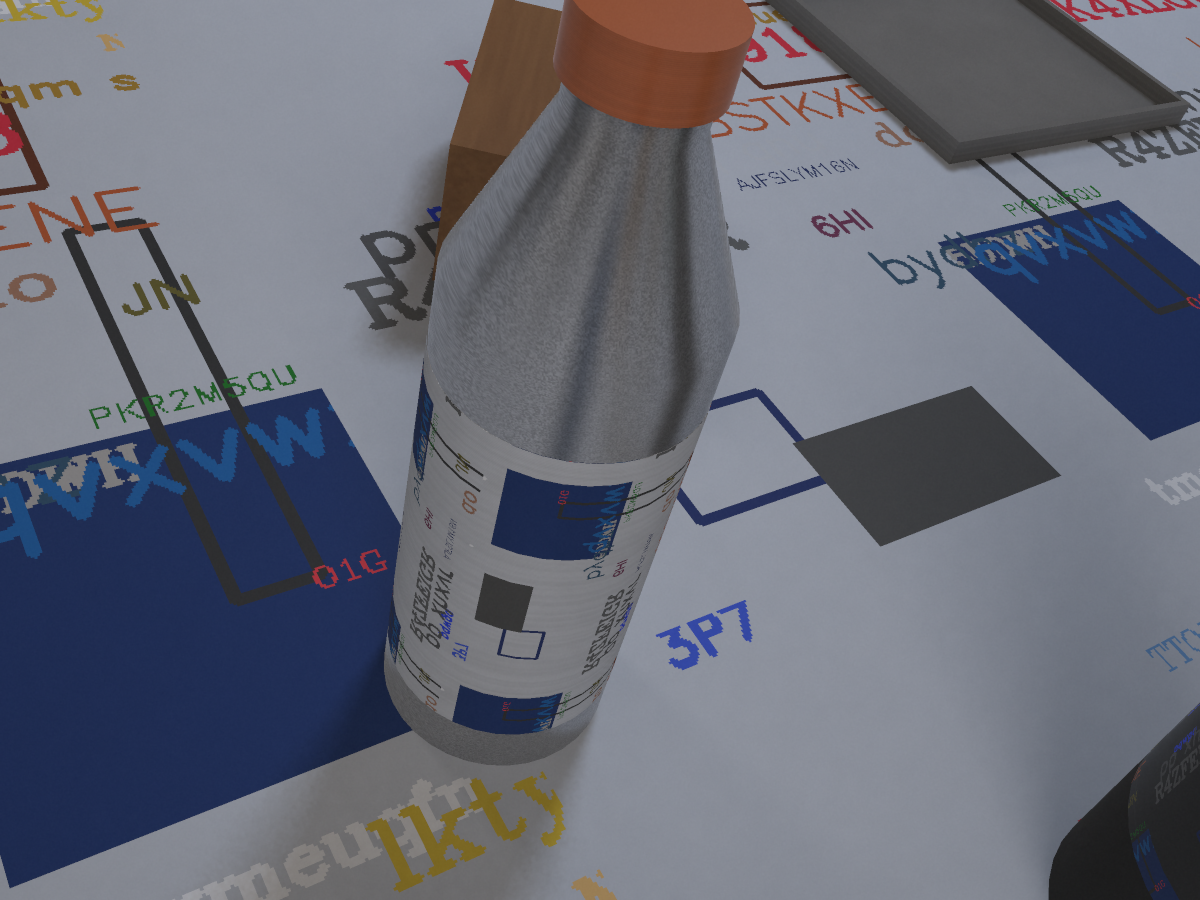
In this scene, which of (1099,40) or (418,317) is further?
(1099,40)

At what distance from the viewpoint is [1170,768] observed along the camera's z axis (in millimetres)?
269

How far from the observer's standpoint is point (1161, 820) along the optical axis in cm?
26.6

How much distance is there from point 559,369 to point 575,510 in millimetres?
35

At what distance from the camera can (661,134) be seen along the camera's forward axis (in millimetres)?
193

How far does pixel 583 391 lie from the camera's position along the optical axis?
0.690 feet

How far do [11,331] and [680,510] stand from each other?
20.9 centimetres

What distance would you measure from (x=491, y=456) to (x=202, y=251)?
22.6 centimetres

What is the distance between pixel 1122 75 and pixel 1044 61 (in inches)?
1.73

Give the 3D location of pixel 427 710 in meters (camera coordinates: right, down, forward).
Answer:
(-0.041, 0.063, 0.293)

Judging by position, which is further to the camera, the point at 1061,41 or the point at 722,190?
the point at 1061,41

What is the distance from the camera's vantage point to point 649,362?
21.0cm

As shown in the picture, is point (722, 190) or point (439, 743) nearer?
point (439, 743)

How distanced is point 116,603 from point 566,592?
0.13 metres

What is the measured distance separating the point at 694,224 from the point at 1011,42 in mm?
524

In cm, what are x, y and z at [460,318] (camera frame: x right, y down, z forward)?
(-2.5, -2.3, 21.5)

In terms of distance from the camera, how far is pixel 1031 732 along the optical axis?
1.122ft

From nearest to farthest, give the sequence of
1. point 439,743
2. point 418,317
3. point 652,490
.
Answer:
point 652,490 → point 439,743 → point 418,317

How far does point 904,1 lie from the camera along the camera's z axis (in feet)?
2.17

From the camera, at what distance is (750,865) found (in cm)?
29.7

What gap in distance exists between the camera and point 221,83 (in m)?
0.48

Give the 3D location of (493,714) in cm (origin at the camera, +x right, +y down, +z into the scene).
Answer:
(-2.5, 6.2, 28.5)

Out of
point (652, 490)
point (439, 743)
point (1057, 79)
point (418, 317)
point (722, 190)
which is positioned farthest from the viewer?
point (1057, 79)
